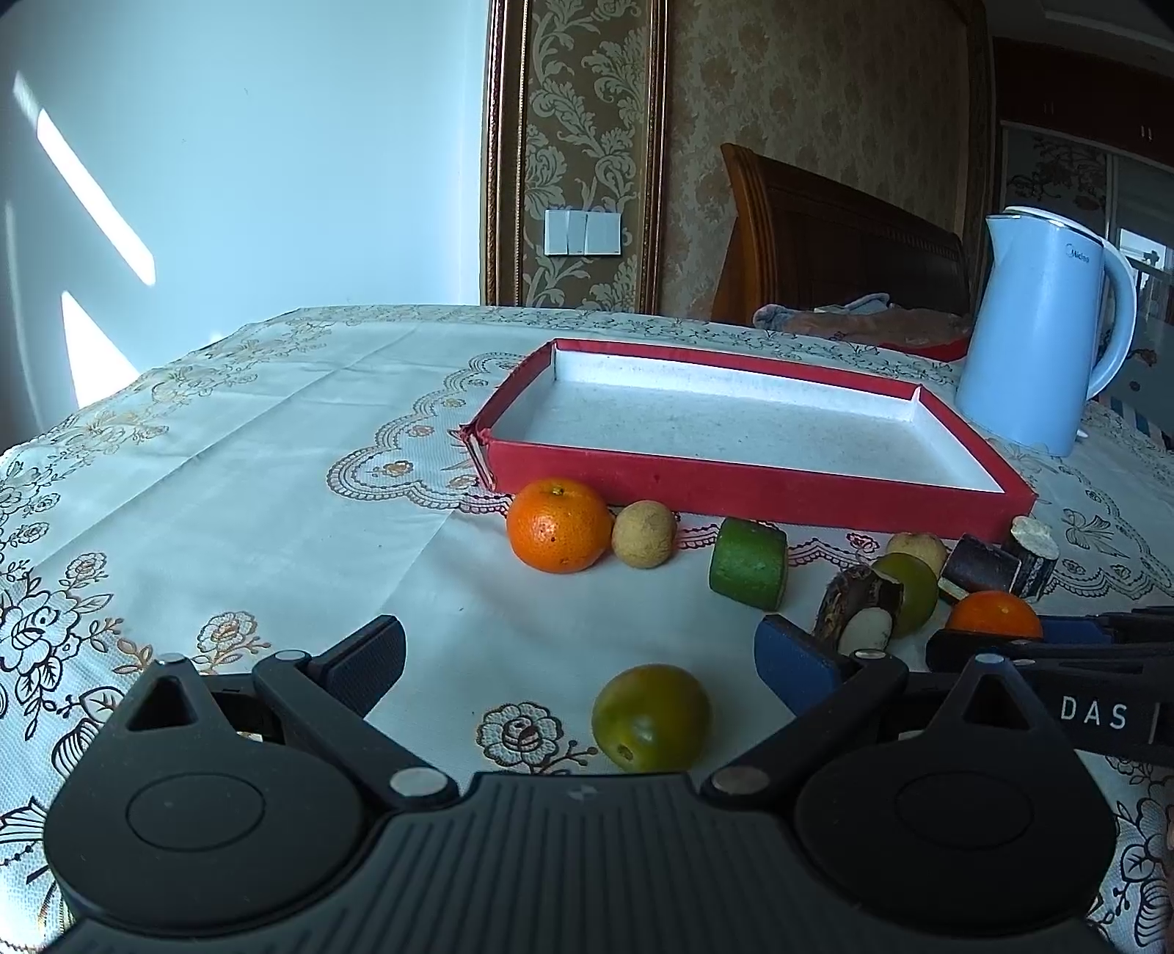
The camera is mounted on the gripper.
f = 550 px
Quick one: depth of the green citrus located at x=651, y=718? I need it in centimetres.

The camera sees the green citrus located at x=651, y=718 at a depth of 13.6 cm.

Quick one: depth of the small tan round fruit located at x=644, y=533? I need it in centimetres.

The camera sees the small tan round fruit located at x=644, y=533 at a depth of 22.4 cm.

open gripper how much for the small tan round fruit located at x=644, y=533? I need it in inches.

The span of the small tan round fruit located at x=644, y=533 from edge to edge is 1.0 in.

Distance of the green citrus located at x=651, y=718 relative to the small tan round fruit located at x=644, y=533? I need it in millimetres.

Measured in 3D, the distance from the small tan round fruit located at x=644, y=533 to the green citrus located at x=651, y=718 is 99 mm.

